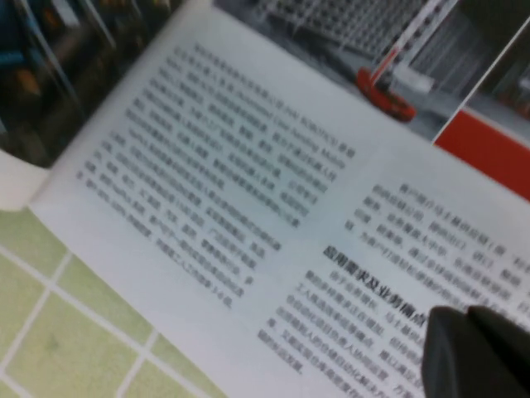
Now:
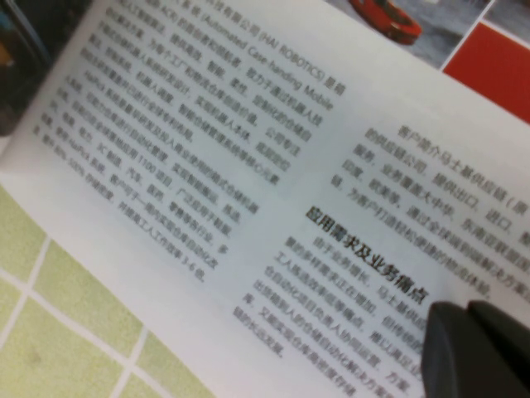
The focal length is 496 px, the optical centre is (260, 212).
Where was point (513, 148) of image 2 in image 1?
[490, 203]
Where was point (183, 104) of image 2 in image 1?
[217, 159]
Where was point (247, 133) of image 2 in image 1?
[272, 185]
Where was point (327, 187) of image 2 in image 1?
[341, 230]
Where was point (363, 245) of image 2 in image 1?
[372, 278]
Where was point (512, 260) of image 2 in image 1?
[495, 291]
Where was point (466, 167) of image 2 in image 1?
[455, 217]
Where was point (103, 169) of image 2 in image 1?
[144, 211]
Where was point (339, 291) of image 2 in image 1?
[352, 316]
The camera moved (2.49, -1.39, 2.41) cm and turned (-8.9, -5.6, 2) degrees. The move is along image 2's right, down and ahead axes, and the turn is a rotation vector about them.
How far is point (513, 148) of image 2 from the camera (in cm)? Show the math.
Match in image 1: (490, 203)
Lens distortion: small
Without the rotation = (490, 203) rotated by (8.9, 5.6, -2) degrees = (555, 113)
Parallax in x = 555 - 513 = 42 px
Pixels from centre = 555 - 260 = 295 px
Depth = (focal length * move right - pixels from centre * move ahead) / parallax = (496 * 2.49 - 295 * 2.41) / 42 = (1235.04 - 710.95) / 42 = 524.09 / 42 = 12.5 cm
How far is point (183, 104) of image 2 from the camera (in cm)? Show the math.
Match in image 1: (217, 159)
Lens distortion: small
Without the rotation = (217, 159) rotated by (8.9, 5.6, -2) degrees = (262, 80)
Parallax in x = 262 - 183 = 79 px
Pixels from centre = 262 - 260 = 2 px
Depth = (focal length * move right - pixels from centre * move ahead) / parallax = (496 * 2.49 - 2 * 2.41) / 79 = (1235.04 - 4.82) / 79 = 1230.22 / 79 = 15.6 cm
